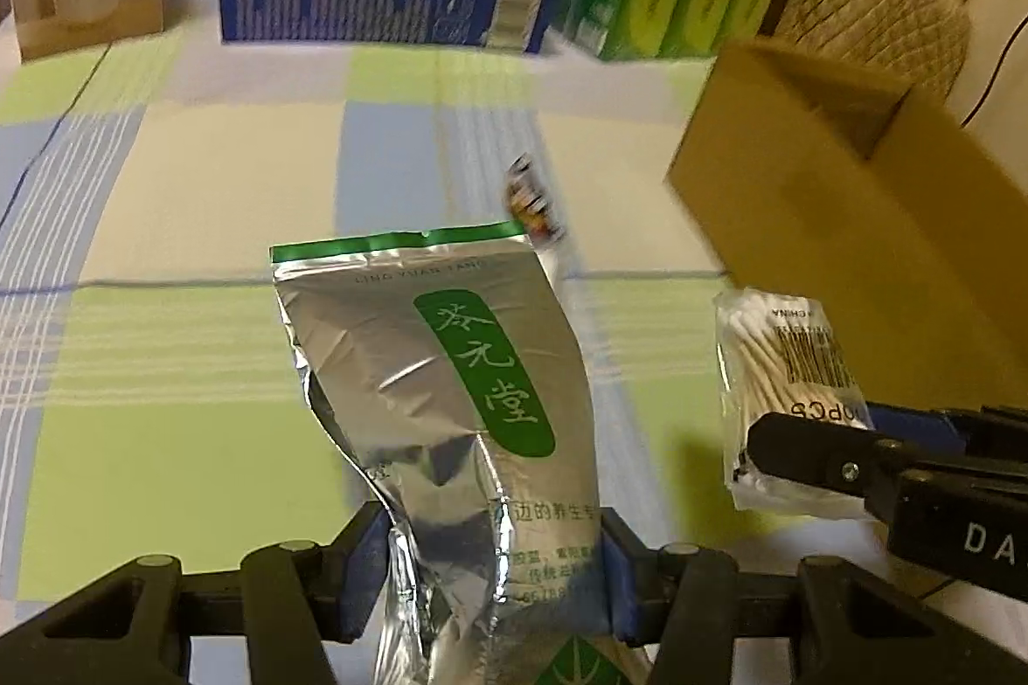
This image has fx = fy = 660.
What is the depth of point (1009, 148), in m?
0.716
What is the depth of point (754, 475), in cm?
19.0
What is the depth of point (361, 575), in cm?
11.4
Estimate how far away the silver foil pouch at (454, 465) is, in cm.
14.6
